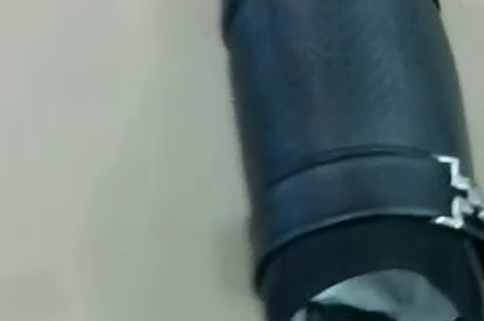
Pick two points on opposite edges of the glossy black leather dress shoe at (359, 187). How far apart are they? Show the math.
Physical size ≈ 7.0 cm
Endpoints: (253, 201), (470, 173)
Size in the image = sqrt((470 - 253)^2 + (201 - 173)^2) = 219 px
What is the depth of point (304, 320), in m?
0.219
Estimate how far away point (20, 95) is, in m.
0.306
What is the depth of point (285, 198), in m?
0.216
